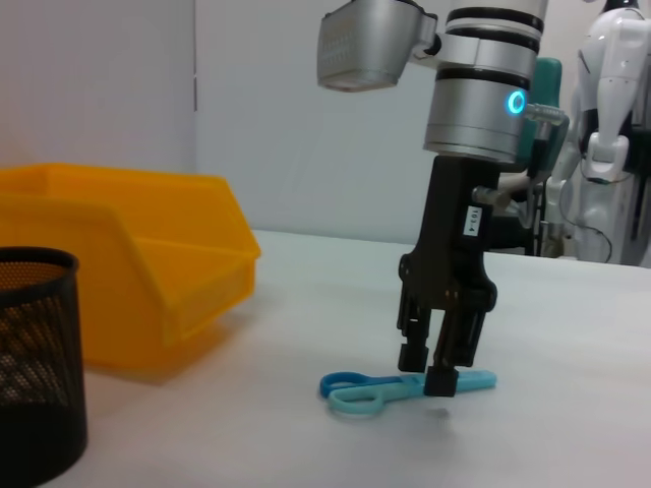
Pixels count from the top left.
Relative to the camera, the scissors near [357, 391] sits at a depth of 39 centimetres.
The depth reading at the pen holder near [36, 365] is 29 centimetres.
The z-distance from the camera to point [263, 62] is 81 centimetres.
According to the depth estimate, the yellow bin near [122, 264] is 39 centimetres from the camera.
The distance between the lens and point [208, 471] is 32 centimetres.
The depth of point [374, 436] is 36 centimetres.
